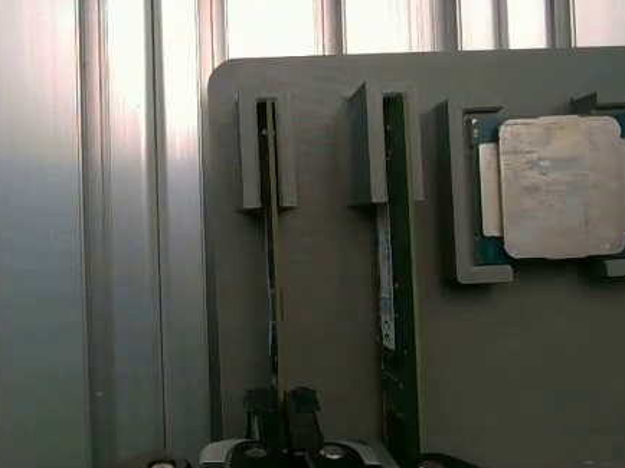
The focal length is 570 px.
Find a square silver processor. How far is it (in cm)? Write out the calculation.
Position in the image: (568, 180)
Edge pixels: (563, 115), (571, 256)
Size in the image = √((571 - 563)² + (256 - 115)²) = 141 px
True size ≈ 4.3 cm
Distance from the camera = focal length × true size / size in the image = 570 × 4.3 / 141 = 17.4 cm
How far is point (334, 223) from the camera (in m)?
0.18
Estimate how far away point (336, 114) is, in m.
0.18
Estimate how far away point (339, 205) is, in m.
0.18
